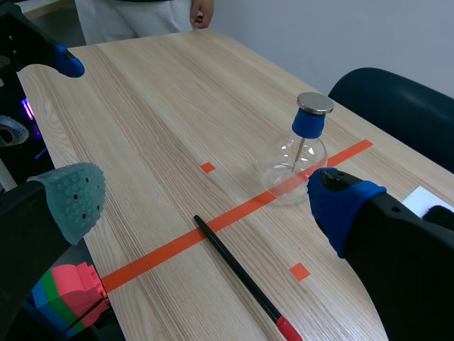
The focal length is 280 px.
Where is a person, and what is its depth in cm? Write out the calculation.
Position in the image: (135, 14)
Opposite edges: (80, 22), (210, 22)
Size in the image = 210 - 80 = 130 px
Real size ≈ 43.8 cm
Depth = focal length × real size / size in the image = 280 × 43.8 / 130 = 94.3 cm
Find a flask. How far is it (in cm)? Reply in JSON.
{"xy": [297, 153], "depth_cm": 38.0}
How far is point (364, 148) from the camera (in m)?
0.549
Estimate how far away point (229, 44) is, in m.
0.851
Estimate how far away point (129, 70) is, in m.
0.675
